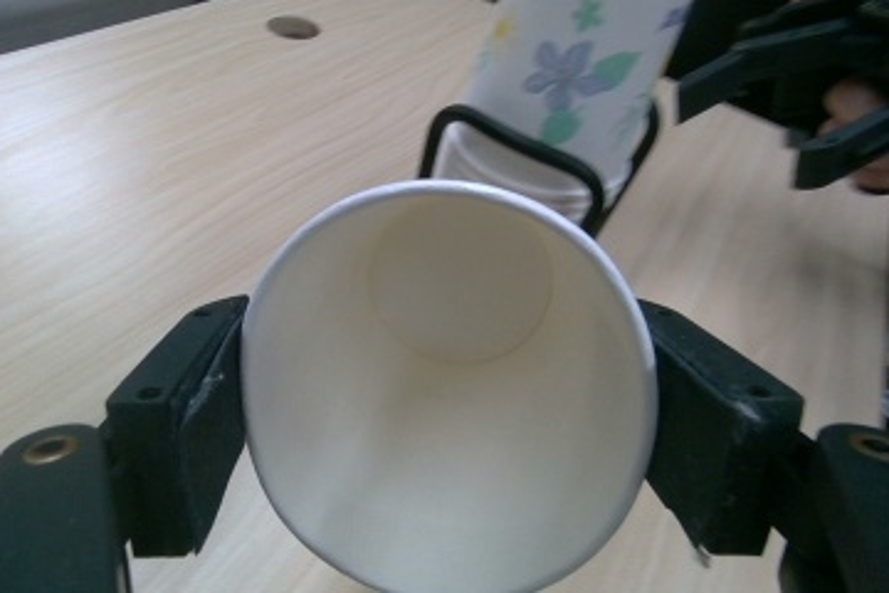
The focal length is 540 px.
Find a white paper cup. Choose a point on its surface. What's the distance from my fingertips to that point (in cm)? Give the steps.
Where the fingertips would meet: pixel (421, 332), depth ≈ 11.4 cm
White paper cup: pixel (450, 376), depth ≈ 13.2 cm
Ahead = object depth − fingertip depth = 13.2 − 11.4 = 1.8 cm
Right of the fingertips ≈ 0.9 cm
Down from the fingertips ≈ 1.2 cm
Straight-line distance = √(ahead² + right² + down²) = √(1.8² + 0.9² + 1.2²) = 2.3 cm
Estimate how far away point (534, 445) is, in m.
0.10
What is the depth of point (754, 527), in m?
0.07
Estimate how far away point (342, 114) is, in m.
0.41
